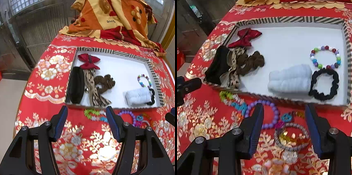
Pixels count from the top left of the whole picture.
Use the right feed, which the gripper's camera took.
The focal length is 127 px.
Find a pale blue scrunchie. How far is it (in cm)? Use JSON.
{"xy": [289, 81], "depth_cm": 22.3}
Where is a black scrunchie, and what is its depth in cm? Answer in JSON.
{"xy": [324, 85], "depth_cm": 24.1}
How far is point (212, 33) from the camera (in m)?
0.44
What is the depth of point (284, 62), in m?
0.29
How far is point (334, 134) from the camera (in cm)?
7.2
